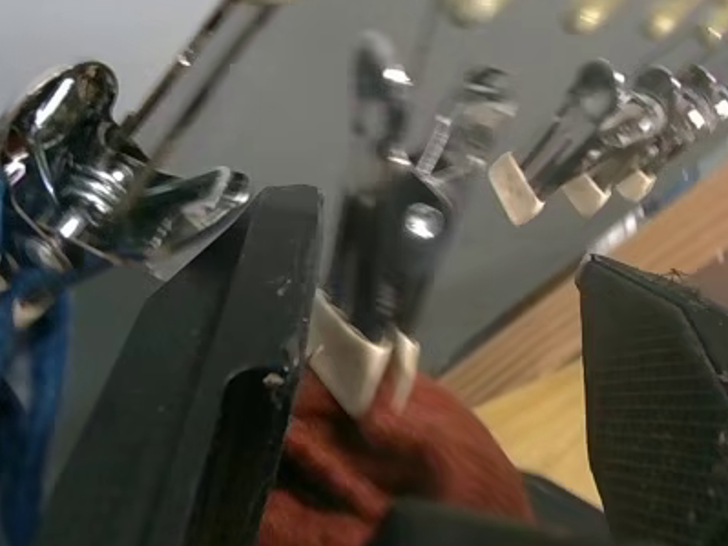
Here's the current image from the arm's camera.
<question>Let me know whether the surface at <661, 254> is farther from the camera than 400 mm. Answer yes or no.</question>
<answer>yes</answer>
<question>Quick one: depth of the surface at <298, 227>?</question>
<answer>The surface at <298, 227> sits about 84 mm away.</answer>
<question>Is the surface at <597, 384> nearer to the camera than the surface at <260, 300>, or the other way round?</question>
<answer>Going with the surface at <260, 300>.</answer>
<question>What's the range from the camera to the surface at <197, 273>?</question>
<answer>76 mm or so.</answer>
